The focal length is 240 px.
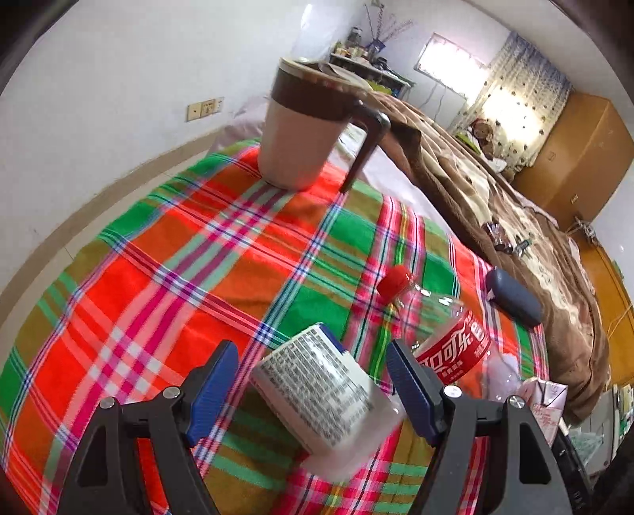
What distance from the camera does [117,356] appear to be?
10.6 centimetres

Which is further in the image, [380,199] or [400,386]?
[380,199]

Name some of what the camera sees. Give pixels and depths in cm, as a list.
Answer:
- plaid cloth (166,253): 15.6 cm
- brown-and-cream mug (300,131): 17.5 cm
- cola bottle (448,341): 13.1 cm
- white bottle (317,388): 9.8 cm

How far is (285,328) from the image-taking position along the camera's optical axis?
156 millimetres

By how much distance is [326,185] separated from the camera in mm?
268

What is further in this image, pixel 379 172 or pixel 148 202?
pixel 379 172

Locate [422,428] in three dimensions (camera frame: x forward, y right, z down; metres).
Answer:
(0.066, 0.037, 0.051)

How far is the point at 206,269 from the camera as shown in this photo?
0.529 feet

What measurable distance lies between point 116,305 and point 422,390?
17.8 cm

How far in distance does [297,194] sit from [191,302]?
0.504 ft

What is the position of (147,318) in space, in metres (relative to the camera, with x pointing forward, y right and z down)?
(0.127, -0.105, 0.025)

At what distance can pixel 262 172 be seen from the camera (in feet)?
0.733

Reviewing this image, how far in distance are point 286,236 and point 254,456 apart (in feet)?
0.544

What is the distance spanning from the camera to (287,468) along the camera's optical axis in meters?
0.105

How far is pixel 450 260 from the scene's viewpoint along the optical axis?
0.265 meters

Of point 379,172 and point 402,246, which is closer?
point 402,246

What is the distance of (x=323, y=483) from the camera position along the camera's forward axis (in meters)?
0.105

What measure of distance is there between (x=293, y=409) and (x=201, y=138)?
1.327m
